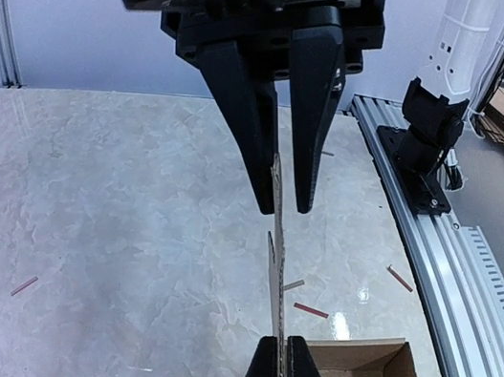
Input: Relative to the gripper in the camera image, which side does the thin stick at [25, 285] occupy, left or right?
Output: left
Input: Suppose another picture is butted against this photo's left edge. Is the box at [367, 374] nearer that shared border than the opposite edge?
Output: no
